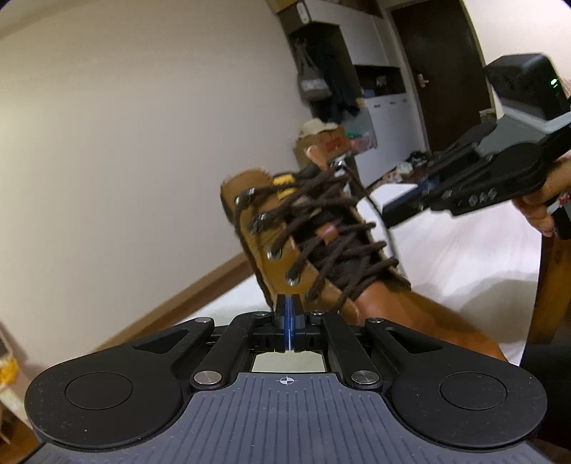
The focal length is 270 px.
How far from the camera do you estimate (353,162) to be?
2.27 m

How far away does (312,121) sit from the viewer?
2107mm

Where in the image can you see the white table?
[464, 250]

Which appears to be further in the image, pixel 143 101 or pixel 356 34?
pixel 356 34

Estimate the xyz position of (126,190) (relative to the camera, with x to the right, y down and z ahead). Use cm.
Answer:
(-100.4, -28.1, 144.6)

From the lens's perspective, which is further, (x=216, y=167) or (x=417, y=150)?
(x=417, y=150)

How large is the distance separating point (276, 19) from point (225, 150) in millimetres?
1433

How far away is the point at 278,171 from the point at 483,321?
207.5cm

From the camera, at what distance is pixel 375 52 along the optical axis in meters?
2.30

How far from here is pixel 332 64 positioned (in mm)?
2115

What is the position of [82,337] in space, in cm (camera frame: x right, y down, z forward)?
(-136.9, 67.9, 129.7)

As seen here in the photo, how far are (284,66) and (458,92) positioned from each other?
7.269 feet

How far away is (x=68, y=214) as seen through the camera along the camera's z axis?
1206 mm

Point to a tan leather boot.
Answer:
[271, 228]

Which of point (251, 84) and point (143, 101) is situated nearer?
point (143, 101)

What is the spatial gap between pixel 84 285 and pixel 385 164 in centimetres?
284.2

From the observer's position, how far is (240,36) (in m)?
1.72

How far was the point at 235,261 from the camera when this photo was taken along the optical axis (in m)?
2.04

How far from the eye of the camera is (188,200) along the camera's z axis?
1.74 meters
